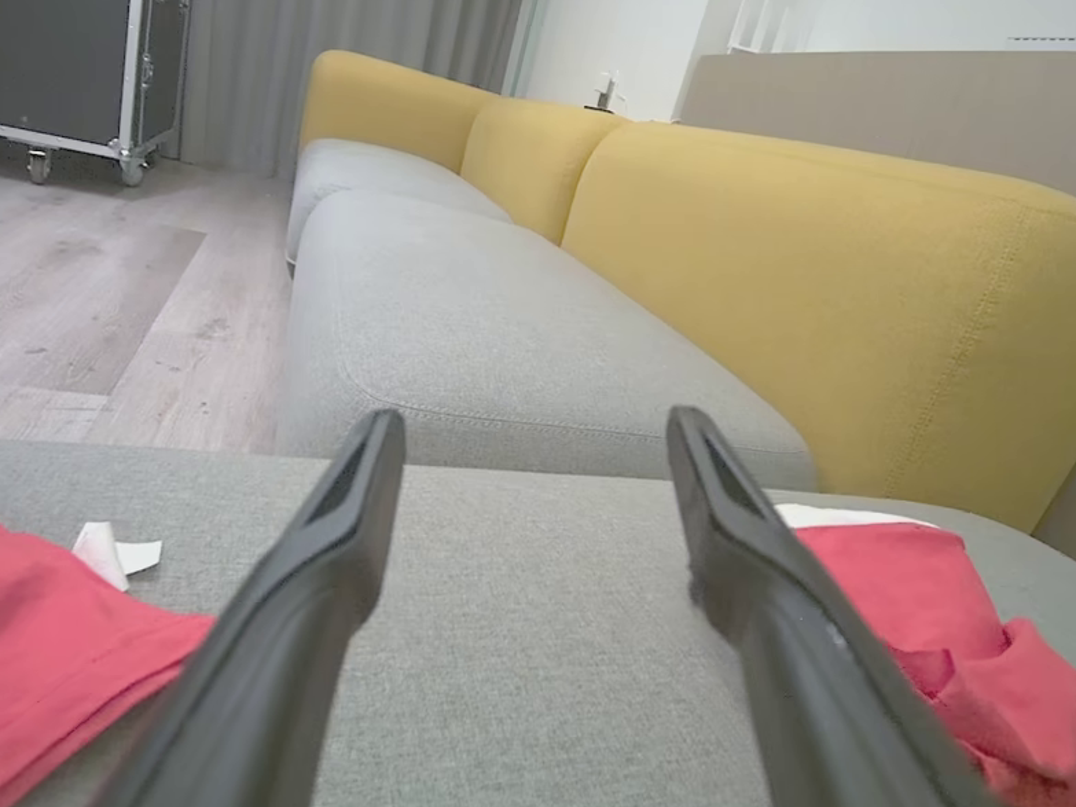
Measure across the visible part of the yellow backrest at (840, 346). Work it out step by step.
True span ≈ 41.4 cm
Edge pixels: (817, 463), (880, 155)
Span in pixels = √((880 - 817)² + (463 - 155)²) = 314 px
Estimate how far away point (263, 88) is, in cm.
313.3
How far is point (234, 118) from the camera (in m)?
3.144
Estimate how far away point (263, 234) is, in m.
2.232
